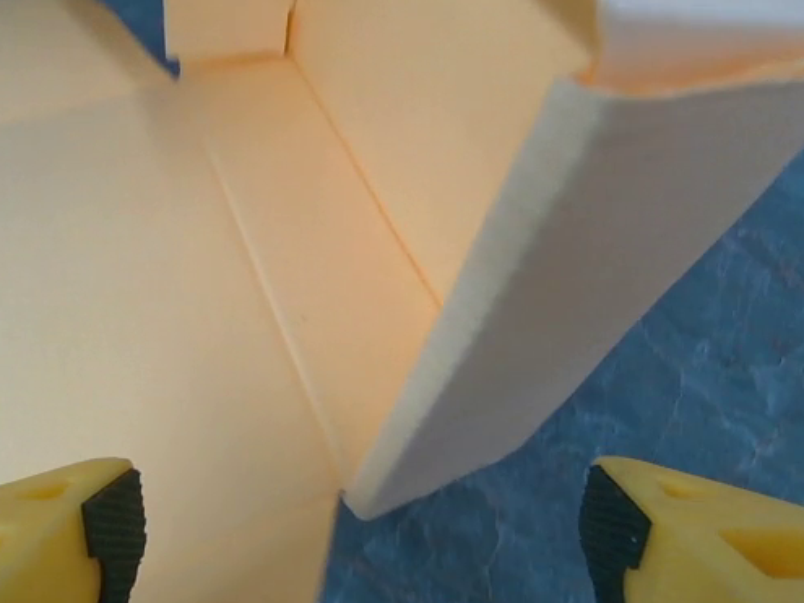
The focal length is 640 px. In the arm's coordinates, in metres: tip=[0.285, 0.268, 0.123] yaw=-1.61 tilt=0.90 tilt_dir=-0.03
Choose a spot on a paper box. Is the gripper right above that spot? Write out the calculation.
Paper box: pixel (296, 273)
Where the gripper would land: (362, 499)
Gap right in the image ≈ -0.018 m
Gap up in the image ≈ 0.058 m
Image right, in the arm's axes = (cos(yaw), sin(yaw)) = (cos(-1.61), sin(-1.61)) = (-0.039, -0.999)
Image up, in the arm's axes = (-sin(yaw), cos(yaw)) = (0.999, -0.039)
Move = gap right × image right + gap up × image up = -0.018 × (-0.039, -0.999) + 0.058 × (0.999, -0.039) = (0.059, 0.016) m
Target = tip + move = (0.285, 0.268) + (0.059, 0.016) = (0.344, 0.284) m
Distance to move = √(0.059² + 0.016²) = 0.061 m
Lined up (within 0.02 m)? 0.061 ≥ 0.02, so no
